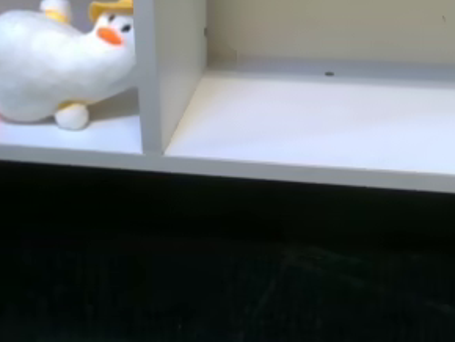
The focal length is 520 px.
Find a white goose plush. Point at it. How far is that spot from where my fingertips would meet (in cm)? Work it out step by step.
Where the fingertips would meet: at (220, 297), depth ≈ 9.9 cm
White goose plush: at (52, 69), depth ≈ 33.5 cm
Forward = object depth - fingertip depth = 33.5 - 9.9 = 23.6 cm
Right of the fingertips ≈ -10.9 cm
Down from the fingertips ≈ -7.6 cm
Total distance = sqrt(forward^2 + right^2 + down^2) = sqrt(23.6^2 + (-10.9)^2 + (-7.6)^2) = 27.1 cm
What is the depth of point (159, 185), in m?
0.456
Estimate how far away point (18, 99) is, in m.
0.346
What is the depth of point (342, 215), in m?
0.414
